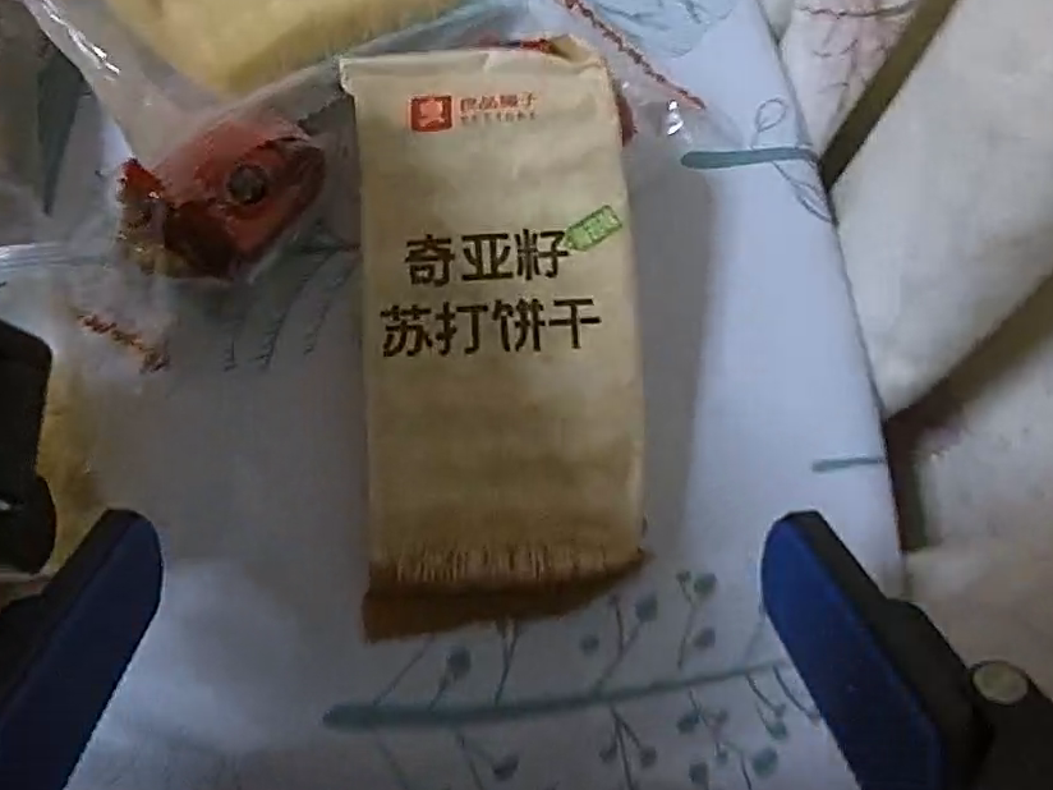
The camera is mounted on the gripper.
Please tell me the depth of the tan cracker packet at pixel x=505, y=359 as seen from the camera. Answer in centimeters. ~16.2 centimeters
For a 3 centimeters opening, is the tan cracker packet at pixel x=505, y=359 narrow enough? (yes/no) No
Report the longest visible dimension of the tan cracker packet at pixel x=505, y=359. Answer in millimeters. ~118 millimeters
